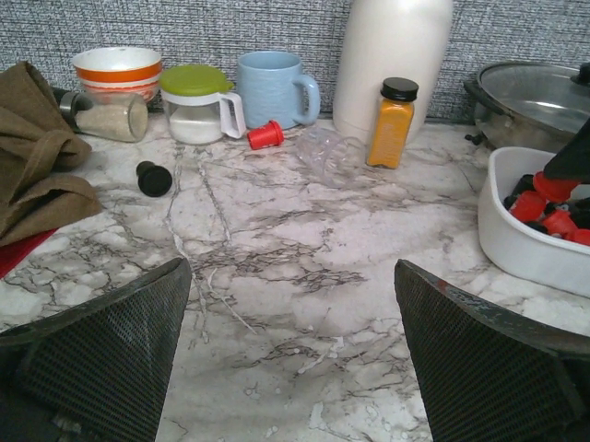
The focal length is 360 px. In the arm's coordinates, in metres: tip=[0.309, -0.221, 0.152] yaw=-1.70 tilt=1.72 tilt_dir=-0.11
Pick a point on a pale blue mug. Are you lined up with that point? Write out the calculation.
Pale blue mug: pixel (273, 85)
Where the gripper would land if it went straight down: (268, 408)
Gap right in the picture ≈ -0.017 m
Gap up in the picture ≈ 0.372 m
Picture right, in the arm's axes = (cos(yaw), sin(yaw)) = (cos(-1.70), sin(-1.70)) = (-0.129, -0.992)
Picture up, in the arm's axes = (-sin(yaw), cos(yaw)) = (0.992, -0.129)
Move = gap right × picture right + gap up × picture up = -0.017 × (-0.129, -0.992) + 0.372 × (0.992, -0.129) = (0.371, -0.031) m
Goal = tip + move = (0.309, -0.221) + (0.371, -0.031) = (0.680, -0.252) m
Distance to move = √(0.371² + (-0.031)²) = 0.372 m
Lined up (within 0.02 m)? 0.372 ≥ 0.02, so no
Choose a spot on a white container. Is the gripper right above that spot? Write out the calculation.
White container: pixel (396, 37)
Where the gripper would land if it went straight down: (268, 408)
Gap right in the picture ≈ 0.125 m
Gap up in the picture ≈ 0.357 m
Picture right, in the arm's axes = (cos(yaw), sin(yaw)) = (cos(-1.70), sin(-1.70)) = (-0.129, -0.992)
Picture up, in the arm's axes = (-sin(yaw), cos(yaw)) = (0.992, -0.129)
Move = gap right × picture right + gap up × picture up = 0.125 × (-0.129, -0.992) + 0.357 × (0.992, -0.129) = (0.338, -0.170) m
Goal = tip + move = (0.309, -0.221) + (0.338, -0.170) = (0.647, -0.391) m
Distance to move = √(0.338² + (-0.170)²) = 0.378 m
Lined up (within 0.02 m)? 0.378 ≥ 0.02, so no
